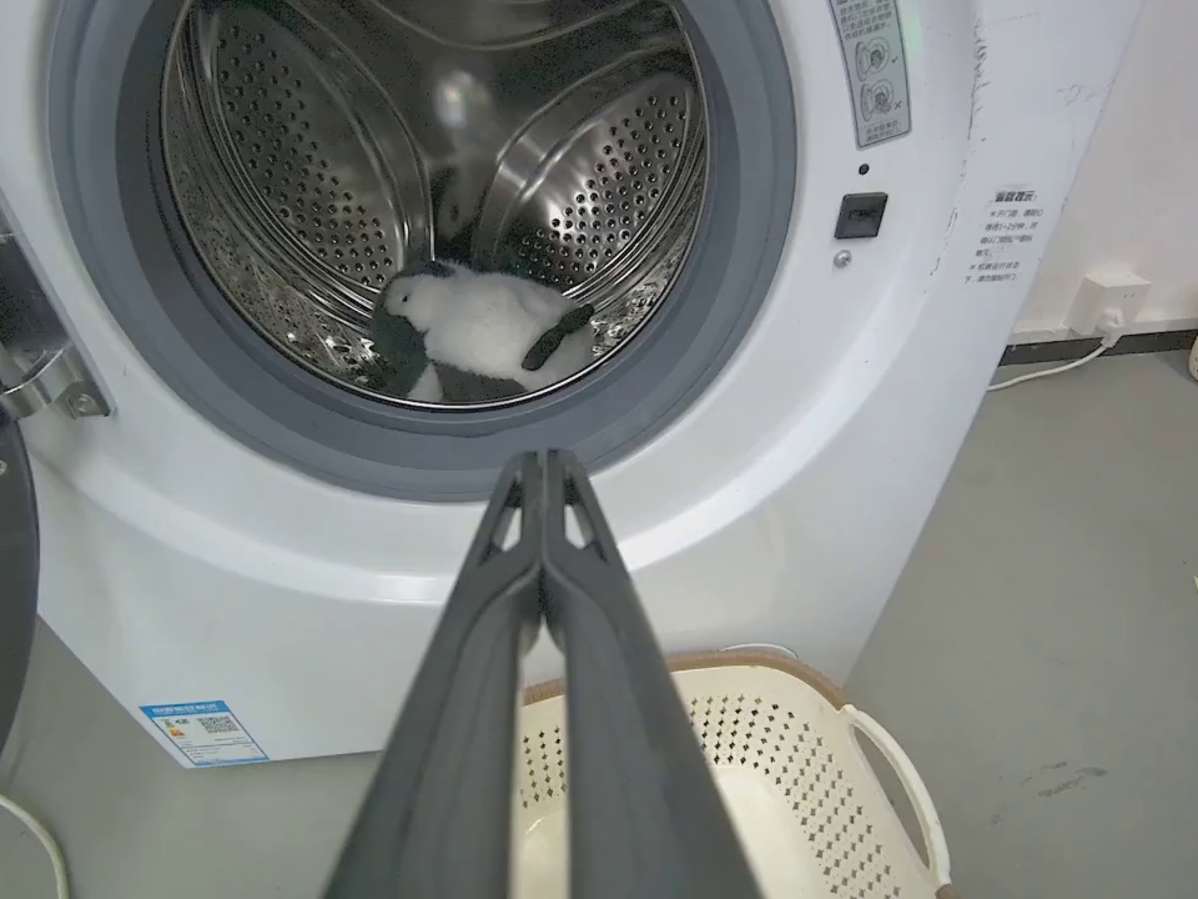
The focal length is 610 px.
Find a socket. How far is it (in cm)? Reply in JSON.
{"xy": [1116, 289], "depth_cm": 90.4}
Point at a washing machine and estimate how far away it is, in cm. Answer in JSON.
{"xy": [111, 195], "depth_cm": 26.2}
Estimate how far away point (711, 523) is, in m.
0.400
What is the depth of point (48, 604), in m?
0.392
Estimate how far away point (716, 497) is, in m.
0.399
